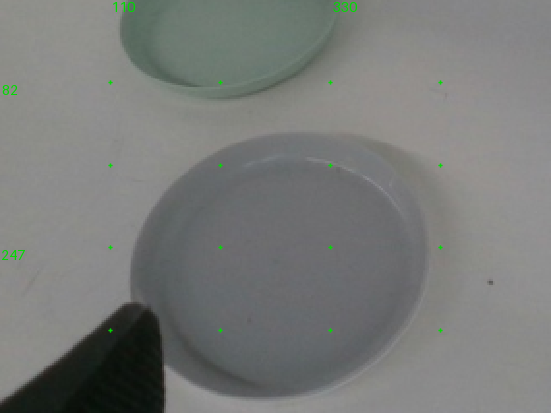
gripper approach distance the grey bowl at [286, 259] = 324 mm
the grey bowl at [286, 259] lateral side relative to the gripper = left
